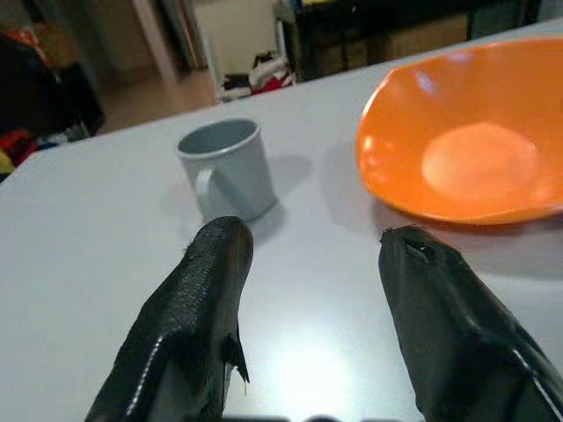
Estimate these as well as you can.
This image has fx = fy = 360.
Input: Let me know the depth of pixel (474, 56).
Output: 34 cm
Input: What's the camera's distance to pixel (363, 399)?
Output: 19 cm
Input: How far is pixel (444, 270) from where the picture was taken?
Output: 7 cm
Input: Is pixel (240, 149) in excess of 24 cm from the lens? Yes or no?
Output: Yes
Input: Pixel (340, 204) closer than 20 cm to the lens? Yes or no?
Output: No
